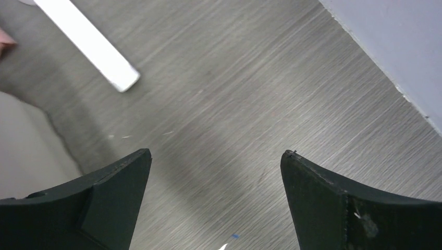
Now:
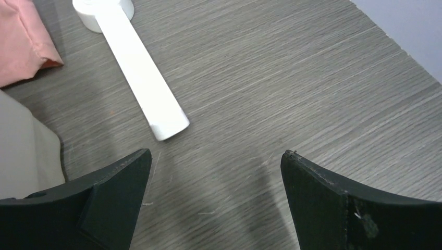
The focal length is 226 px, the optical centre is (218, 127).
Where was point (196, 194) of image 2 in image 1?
[156, 122]
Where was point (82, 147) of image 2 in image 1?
[63, 109]
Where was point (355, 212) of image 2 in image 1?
on the gripper
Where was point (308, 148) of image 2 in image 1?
[228, 74]
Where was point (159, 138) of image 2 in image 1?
[118, 90]
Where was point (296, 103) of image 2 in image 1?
[216, 40]
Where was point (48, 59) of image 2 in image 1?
[0, 42]
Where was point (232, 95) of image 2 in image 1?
[166, 43]
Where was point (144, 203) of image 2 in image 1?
[123, 136]
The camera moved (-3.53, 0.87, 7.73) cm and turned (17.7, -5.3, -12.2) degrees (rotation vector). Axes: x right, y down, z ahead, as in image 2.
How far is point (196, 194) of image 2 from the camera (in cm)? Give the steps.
In image 1: (156, 122)
Lens distortion: small
Corrected for the turn = (156, 122) rotated by (-17.7, 5.3, 12.2) degrees = (171, 181)
Parallax in x = 171 − 196 = -25 px
Pixels from centre = 171 − 218 = -47 px
Depth = (focal length × move right − pixels from centre × move ahead) / parallax = (226 × (-3.53) − (-47) × 7.73) / (-25) = (-797.78 − (-363.31)) / (-25) = -434.47 / (-25) = 17.4 cm
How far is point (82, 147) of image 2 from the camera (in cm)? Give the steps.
In image 1: (63, 109)
Lens distortion: small
Corrected for the turn = (63, 109) rotated by (-17.7, 5.3, 12.2) degrees = (91, 149)
Parallax in x = 91 − 82 = 9 px, too small to triangulate
Depth by eye ≈ 20.0 cm
